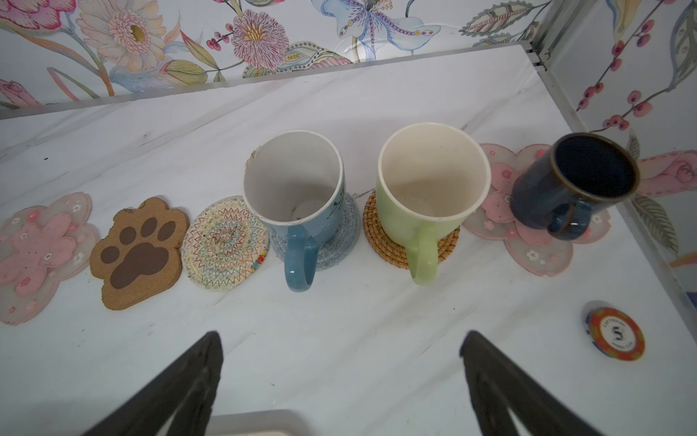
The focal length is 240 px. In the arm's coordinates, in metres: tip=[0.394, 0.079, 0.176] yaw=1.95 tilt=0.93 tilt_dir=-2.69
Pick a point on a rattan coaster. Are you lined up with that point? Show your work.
Rattan coaster: pixel (376, 238)
Going straight down, the gripper lands at: (352, 340)
Error right in the image ≈ 0.031 m
Error up in the image ≈ 0.095 m
Image right, in the arm's axes = (cos(yaw), sin(yaw)) = (cos(1.95), sin(1.95)) = (-0.370, 0.929)
Image up, in the arm's axes = (-sin(yaw), cos(yaw)) = (-0.929, -0.370)
Move = error right × image right + error up × image up = 0.031 × (-0.370, 0.929) + 0.095 × (-0.929, -0.370) = (-0.100, -0.006) m
New position = tip + move = (0.394, 0.079) + (-0.100, -0.006) = (0.294, 0.073) m
Distance to move = √((-0.100)² + (-0.006)²) = 0.100 m
Lined up (within 0.02 m)? 0.100 ≥ 0.02, so no
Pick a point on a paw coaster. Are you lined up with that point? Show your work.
Paw coaster: pixel (139, 249)
Going straight down, the gripper lands at: (352, 340)
Error right in the image ≈ -0.252 m
Error up in the image ≈ 0.091 m
Image right, in the arm's axes = (cos(yaw), sin(yaw)) = (cos(1.95), sin(1.95)) = (-0.370, 0.929)
Image up, in the arm's axes = (-sin(yaw), cos(yaw)) = (-0.929, -0.370)
Move = error right × image right + error up × image up = -0.252 × (-0.370, 0.929) + 0.091 × (-0.929, -0.370) = (0.009, -0.268) m
New position = tip + move = (0.394, 0.079) + (0.009, -0.268) = (0.403, -0.189) m
Distance to move = √(0.009² + (-0.268)²) = 0.268 m
Lined up (within 0.02 m)? 0.268 ≥ 0.02, so no
